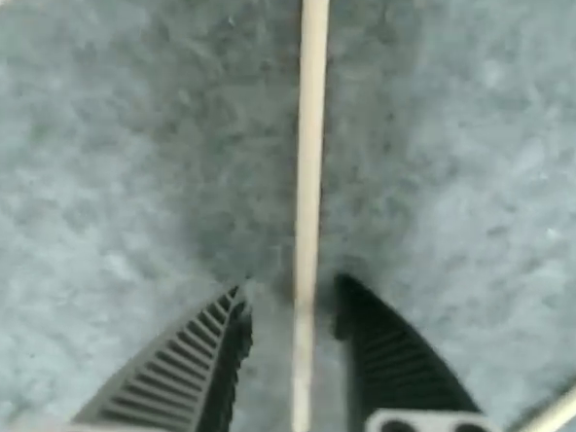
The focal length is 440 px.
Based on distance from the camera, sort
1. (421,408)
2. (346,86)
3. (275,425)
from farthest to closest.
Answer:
(275,425) > (346,86) > (421,408)

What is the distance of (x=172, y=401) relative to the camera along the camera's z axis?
0.274 feet

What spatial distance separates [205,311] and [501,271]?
0.080 meters

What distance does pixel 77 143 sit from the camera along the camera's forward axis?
108mm

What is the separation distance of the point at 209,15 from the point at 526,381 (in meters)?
0.136

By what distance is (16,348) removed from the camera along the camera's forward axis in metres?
0.130

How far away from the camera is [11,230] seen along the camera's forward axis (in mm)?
116

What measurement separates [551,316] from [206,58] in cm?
11.6

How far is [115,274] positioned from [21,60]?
5.7 centimetres

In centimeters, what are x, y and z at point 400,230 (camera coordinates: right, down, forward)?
(3.0, 0.4, 11.6)

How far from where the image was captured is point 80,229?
0.381ft

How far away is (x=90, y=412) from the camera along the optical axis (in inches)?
3.10

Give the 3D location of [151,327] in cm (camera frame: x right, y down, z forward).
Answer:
(-4.0, 3.2, 12.7)

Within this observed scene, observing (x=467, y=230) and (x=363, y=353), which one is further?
(x=467, y=230)

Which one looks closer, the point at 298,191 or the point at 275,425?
the point at 298,191

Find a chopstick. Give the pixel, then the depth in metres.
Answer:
[308,172], 0.107 metres

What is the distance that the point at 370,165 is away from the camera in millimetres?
110

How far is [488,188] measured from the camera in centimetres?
11.2
